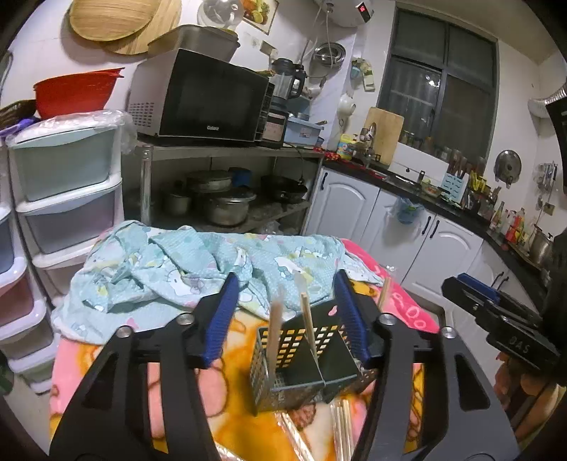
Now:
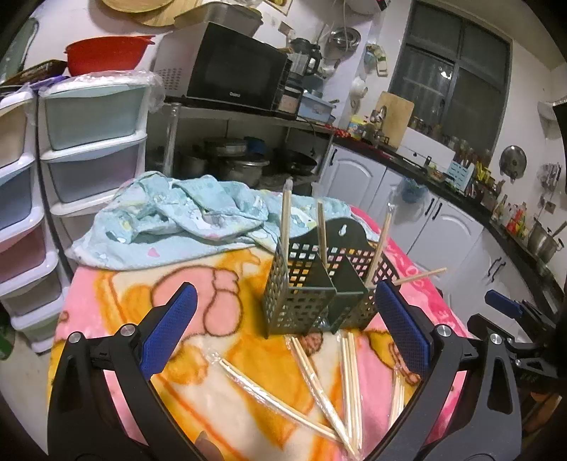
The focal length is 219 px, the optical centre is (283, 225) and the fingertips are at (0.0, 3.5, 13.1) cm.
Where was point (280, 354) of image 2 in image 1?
[270, 430]
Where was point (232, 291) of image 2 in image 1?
[217, 367]
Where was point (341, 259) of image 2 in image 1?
[332, 335]
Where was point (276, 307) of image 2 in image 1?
[261, 394]
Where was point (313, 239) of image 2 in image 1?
[299, 324]
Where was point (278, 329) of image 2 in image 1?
[267, 408]
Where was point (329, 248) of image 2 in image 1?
[318, 328]
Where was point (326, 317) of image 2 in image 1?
[318, 393]
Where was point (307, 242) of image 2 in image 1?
[292, 328]
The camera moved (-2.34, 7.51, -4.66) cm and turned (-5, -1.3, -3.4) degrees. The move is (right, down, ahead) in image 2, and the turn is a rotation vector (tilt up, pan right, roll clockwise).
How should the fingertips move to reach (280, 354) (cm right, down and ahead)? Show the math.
In image 1: (270, 430)
Lens distortion: too large to triangulate
Depth ≈ 25.9 cm
Right of the camera ≈ -0.4 cm
Down from the camera ≈ 17.3 cm
Offset = (right, down, depth) − fingertips = (-0.4, 17.3, 25.9) − (0.0, 3.5, 13.1) = (-0.4, 13.8, 12.8) cm
Would the fingertips close on that exact spot? no
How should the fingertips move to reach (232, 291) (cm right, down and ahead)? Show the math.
In image 1: (217, 367)
Lens distortion: too large to triangulate
Depth ≈ 32.8 cm
Right of the camera ≈ -8.0 cm
Down from the camera ≈ 10.3 cm
Offset = (right, down, depth) − fingertips = (-8.0, 10.3, 32.8) − (0.0, 3.5, 13.1) = (-8.0, 6.8, 19.7) cm
Would the fingertips close on that exact spot? no
